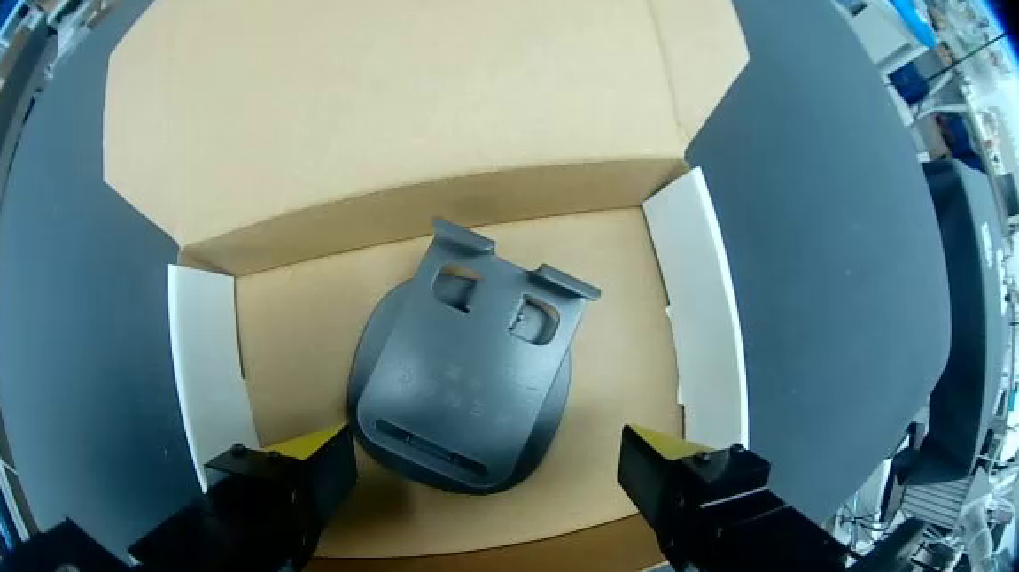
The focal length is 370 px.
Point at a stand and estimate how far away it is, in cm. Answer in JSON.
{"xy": [461, 379], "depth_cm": 13.3}
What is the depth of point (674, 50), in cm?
10.3
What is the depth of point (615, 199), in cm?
14.4
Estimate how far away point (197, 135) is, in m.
0.10
